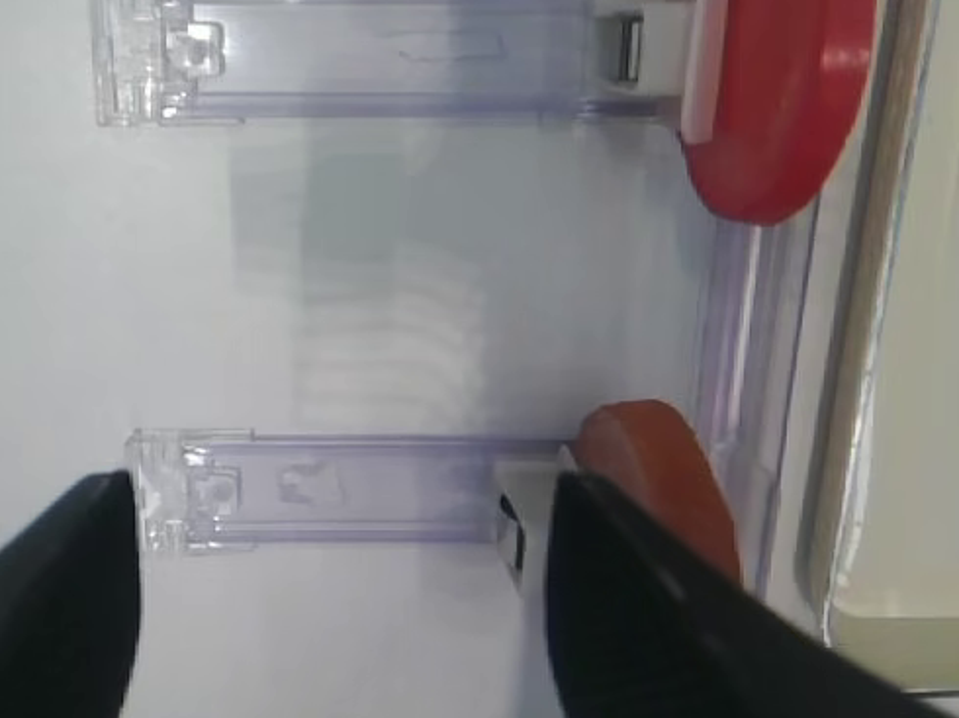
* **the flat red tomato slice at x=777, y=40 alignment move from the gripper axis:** 84 mm to the right and 47 mm up
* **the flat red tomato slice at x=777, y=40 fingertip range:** 129 mm
